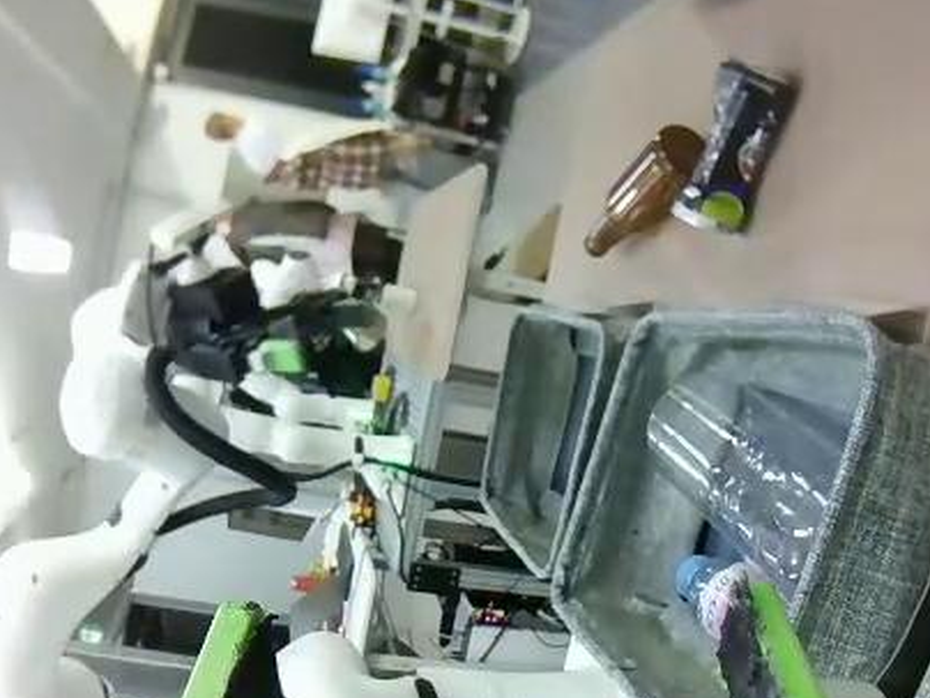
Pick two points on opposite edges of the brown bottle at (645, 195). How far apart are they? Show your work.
Physical size ~ 5.2 cm
Opposite edges: (622, 178), (668, 212)
Size in the image = sqrt((668 - 622)**2 + (212 - 178)**2) = 57 px
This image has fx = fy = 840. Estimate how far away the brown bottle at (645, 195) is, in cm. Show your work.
Depth = focal length * physical size / size in the image = 840 * 5.2 / 57 = 76.6 cm
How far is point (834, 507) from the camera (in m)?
0.330
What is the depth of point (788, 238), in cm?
56.2
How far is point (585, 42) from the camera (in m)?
3.657
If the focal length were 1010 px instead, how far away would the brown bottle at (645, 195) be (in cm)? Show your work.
Depth = focal length * physical size / size in the image = 1010 * 5.2 / 57 = 92.1 cm
